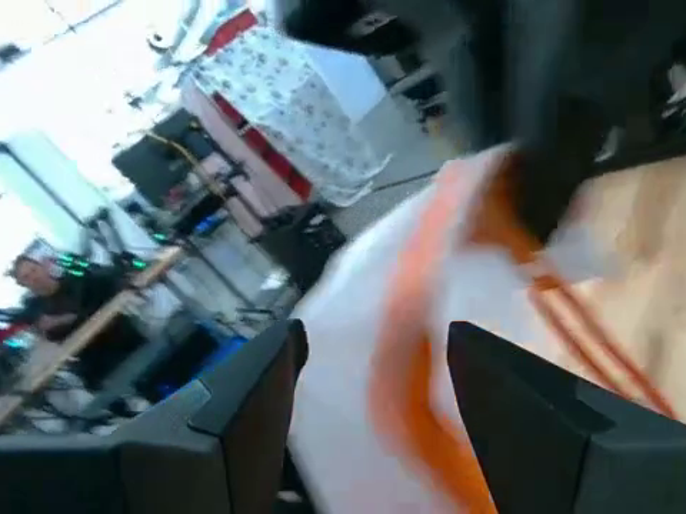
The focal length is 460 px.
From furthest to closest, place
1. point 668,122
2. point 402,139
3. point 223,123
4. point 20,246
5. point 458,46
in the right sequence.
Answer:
point 402,139
point 223,123
point 20,246
point 668,122
point 458,46

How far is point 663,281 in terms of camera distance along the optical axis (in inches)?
14.39

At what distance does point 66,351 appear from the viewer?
2136mm

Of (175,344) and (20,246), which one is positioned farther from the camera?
(20,246)

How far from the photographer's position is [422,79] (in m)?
1.019

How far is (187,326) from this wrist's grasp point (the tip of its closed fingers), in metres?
2.652

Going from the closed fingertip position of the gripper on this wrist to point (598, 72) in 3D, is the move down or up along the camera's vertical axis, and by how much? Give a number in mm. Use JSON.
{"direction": "up", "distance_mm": 58}

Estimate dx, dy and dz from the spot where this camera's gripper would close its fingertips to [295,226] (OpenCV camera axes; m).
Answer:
(-0.279, -0.192, 2.490)

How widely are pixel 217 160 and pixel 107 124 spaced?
110.3 centimetres

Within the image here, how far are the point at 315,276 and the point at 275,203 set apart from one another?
1.124 m

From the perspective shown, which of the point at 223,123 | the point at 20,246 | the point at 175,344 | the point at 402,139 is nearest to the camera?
the point at 175,344

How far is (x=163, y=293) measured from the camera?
2745 millimetres

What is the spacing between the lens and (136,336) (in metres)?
2.702

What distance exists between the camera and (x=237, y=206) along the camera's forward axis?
324.3 centimetres

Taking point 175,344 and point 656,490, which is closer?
point 656,490

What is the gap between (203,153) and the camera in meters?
2.976

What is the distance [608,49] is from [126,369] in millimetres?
2895

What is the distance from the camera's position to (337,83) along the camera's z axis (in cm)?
412.9

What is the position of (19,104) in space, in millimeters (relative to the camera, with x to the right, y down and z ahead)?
(-2251, -1057, 3137)

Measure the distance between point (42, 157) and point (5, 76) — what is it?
0.620 metres

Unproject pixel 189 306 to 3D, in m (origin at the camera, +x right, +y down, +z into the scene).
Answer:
(-0.918, 0.295, 2.733)

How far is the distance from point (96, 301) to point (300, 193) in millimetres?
2119

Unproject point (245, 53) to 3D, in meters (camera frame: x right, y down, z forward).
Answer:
(-0.789, -1.633, 3.694)

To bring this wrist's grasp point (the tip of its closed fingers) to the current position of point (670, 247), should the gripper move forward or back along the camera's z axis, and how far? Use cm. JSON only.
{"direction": "forward", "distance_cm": 27.7}

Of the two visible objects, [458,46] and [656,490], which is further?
[458,46]

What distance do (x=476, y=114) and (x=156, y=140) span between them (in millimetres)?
3189

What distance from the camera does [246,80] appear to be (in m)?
3.741
